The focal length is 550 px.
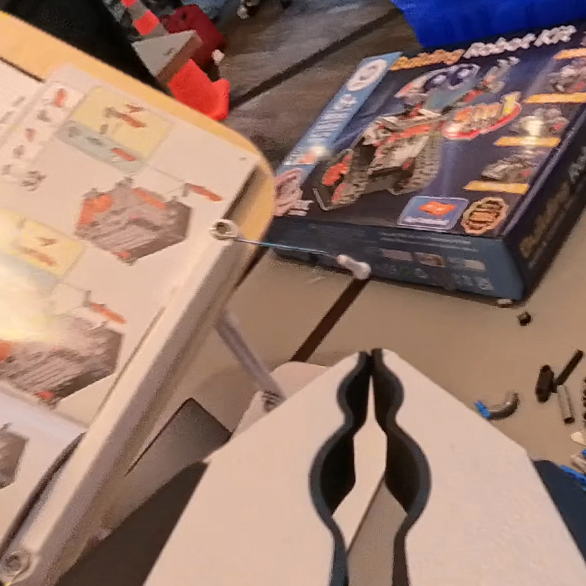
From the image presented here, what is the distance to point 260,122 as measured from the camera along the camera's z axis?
2.994 m

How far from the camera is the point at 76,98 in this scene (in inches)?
14.57

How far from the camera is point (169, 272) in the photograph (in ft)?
1.046

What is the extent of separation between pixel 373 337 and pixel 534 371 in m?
0.149

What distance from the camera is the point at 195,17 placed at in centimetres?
400.6

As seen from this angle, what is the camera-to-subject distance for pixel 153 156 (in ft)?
1.169

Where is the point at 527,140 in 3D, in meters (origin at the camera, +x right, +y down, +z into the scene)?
(0.168, -0.104, 0.404)

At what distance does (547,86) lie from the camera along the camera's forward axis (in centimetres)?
43.0

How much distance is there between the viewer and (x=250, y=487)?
8.7 cm

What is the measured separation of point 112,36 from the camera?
1.320m

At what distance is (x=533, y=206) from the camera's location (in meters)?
0.369

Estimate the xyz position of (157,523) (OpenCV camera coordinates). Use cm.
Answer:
(-2.0, 3.5, 8.1)

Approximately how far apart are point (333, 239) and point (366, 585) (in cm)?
30.4

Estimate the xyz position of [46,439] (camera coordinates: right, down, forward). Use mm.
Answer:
(-111, 70, 263)
